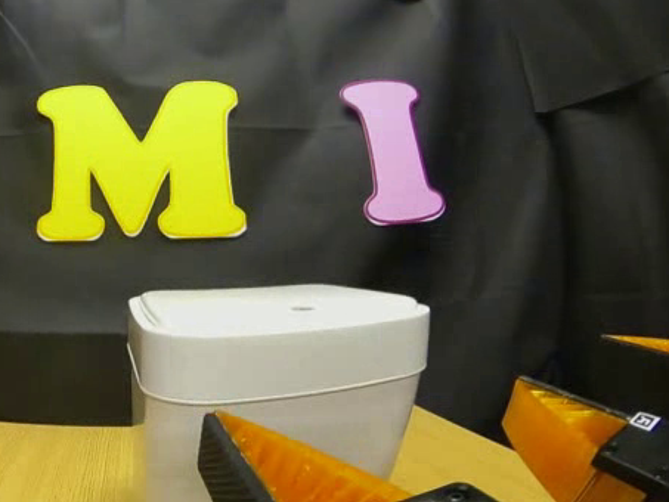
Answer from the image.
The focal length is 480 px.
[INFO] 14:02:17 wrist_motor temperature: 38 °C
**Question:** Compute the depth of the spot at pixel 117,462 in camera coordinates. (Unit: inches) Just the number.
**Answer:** 19.6

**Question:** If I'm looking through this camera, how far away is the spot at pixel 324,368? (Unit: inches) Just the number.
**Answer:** 10.1

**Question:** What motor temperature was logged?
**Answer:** The logged wrist motor temperature was 38 °C.

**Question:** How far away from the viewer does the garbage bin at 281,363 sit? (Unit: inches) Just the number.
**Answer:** 9.6

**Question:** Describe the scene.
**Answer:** A white plastic bin with a closed lid stands on a light wooden table. Behind it hangs a black cloth with a yellow letter M and a pinkish-purple letter I on it. Orange and black gripper parts reach in from the bottom and right edges.

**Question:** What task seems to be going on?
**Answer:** Possibly reaching for a lidded bin

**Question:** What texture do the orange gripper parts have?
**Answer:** Ridged, with fine lines

